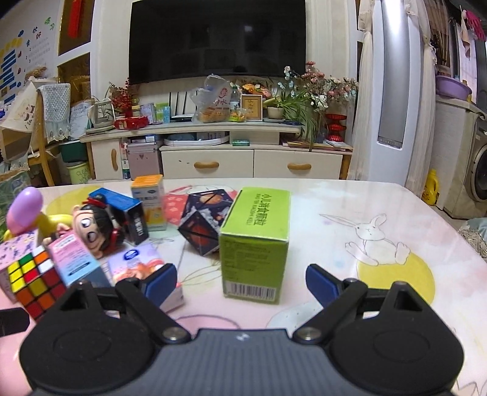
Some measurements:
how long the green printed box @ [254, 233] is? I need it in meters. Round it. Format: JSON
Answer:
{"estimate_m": 0.10}
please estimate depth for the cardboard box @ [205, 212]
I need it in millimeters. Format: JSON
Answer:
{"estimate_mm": 204}
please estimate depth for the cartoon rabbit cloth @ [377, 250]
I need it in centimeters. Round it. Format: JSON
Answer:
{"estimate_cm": 23}
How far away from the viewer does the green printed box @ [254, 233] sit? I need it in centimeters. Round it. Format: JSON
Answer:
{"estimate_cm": 15}
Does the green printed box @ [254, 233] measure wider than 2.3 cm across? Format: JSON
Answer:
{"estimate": true}
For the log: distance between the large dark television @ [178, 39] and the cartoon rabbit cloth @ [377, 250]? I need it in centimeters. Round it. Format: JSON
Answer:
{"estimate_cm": 153}
